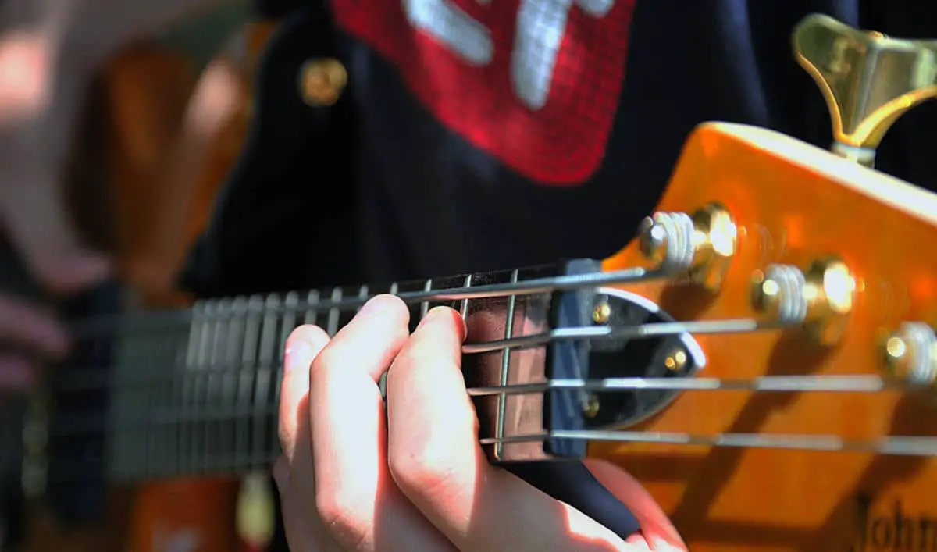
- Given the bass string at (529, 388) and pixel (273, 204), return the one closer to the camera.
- The bass string at (529, 388)
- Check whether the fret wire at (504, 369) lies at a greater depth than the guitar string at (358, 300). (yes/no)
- No
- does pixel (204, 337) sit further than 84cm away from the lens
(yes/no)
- No
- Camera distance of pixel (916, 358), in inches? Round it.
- Roughly 10in
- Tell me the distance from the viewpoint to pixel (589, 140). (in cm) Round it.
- Roughly 37cm
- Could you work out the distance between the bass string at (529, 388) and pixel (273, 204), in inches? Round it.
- Roughly 10in
